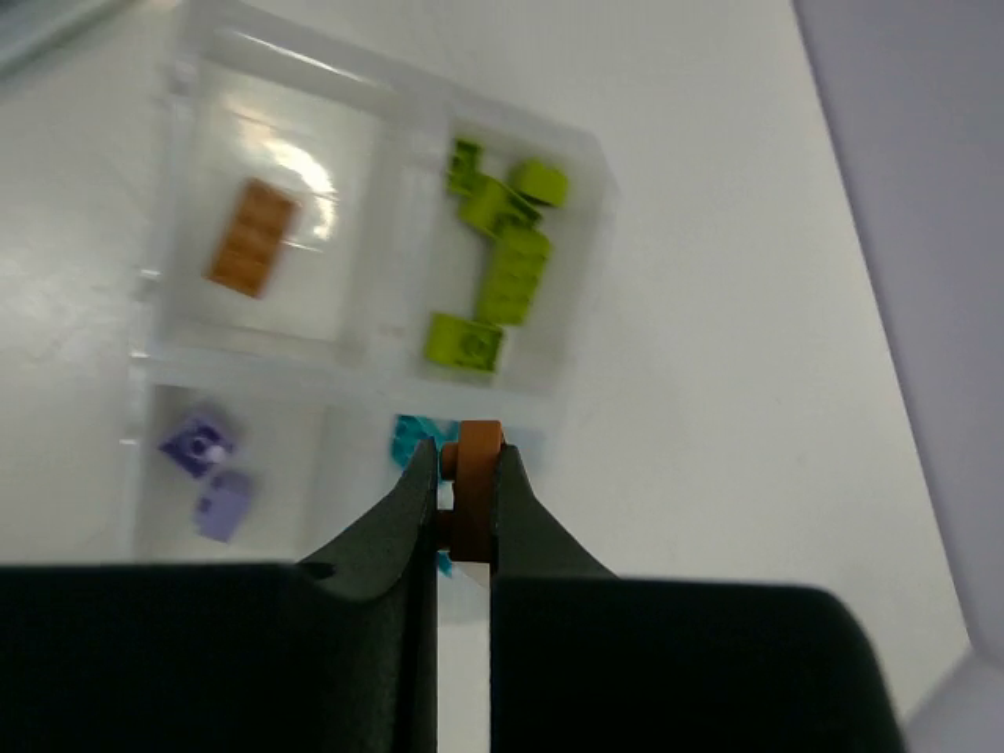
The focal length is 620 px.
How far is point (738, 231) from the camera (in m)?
0.500
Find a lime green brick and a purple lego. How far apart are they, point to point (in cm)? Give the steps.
Lime green brick: pixel (521, 251), depth ≈ 40.6 cm
Purple lego: pixel (225, 502), depth ≈ 37.5 cm
Difference across the image ≈ 24.3 cm
Depth difference = 40.6 − 37.5 = 3.1 cm
Distance = √(difference across the image² + depth difference²) = √(24.3² + 3.1²) = 24.5 cm
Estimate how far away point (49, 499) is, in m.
0.359
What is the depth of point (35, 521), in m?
0.358
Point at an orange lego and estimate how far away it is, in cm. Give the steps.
Position in the image: (242, 265)
Edges: (232, 287), (275, 190)
Span in pixels = √((275 − 232)² + (287 − 190)²) = 106 px
Real span ≈ 6.2 cm
Distance = focal length × real span ÷ span in pixels = 620 × 6.2 ÷ 106 = 36.3 cm
